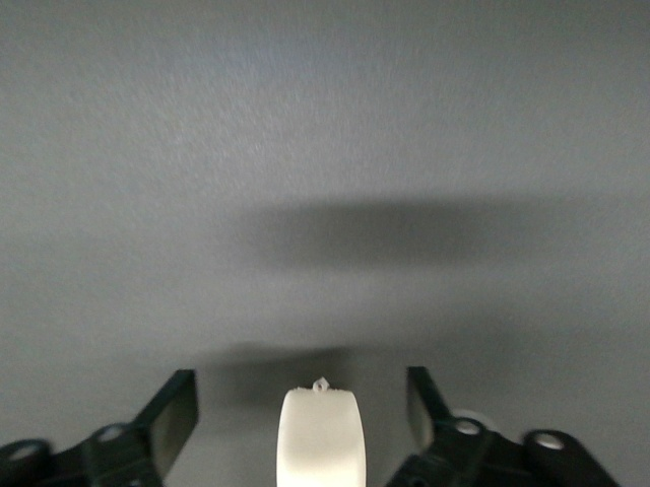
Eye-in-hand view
Question: Check whether the distance from the camera to the bun at (320, 438) is below 300mm. Answer in JSON.
Answer: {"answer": true}

Question: Give the depth of pixel (392, 182) relative to the camera. (in millimeters) Answer in JSON.
Answer: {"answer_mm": 161}

Question: Let me know the depth of pixel (20, 209). (in millimeters) Answer in JSON.
Answer: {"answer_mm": 163}

Question: Guess how far pixel (513, 256) is from the lens. (in millimeters) Answer in JSON.
Answer: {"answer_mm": 166}

